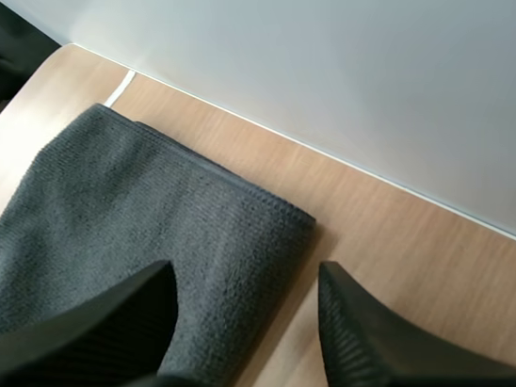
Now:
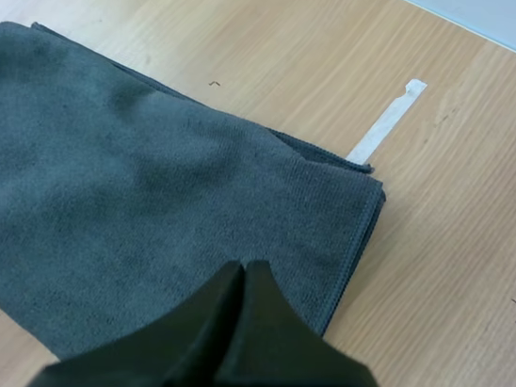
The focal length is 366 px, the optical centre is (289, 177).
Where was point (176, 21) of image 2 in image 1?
out of view
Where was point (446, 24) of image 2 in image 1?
out of view
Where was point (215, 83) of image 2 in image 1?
out of view
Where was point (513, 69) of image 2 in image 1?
out of view
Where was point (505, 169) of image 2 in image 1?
out of view
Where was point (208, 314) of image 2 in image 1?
on the gripper
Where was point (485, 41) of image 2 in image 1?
out of view
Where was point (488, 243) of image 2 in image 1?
out of view
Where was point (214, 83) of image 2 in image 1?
out of view
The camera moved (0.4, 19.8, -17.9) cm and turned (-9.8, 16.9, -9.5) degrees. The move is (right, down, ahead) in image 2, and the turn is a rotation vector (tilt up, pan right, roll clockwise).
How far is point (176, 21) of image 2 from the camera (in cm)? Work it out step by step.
In image 1: out of view, so can't triangulate
Estimated depth ≈ 32.2 cm
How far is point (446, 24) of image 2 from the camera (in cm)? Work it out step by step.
In image 1: out of view, so can't triangulate
Estimated depth ≈ 27.6 cm
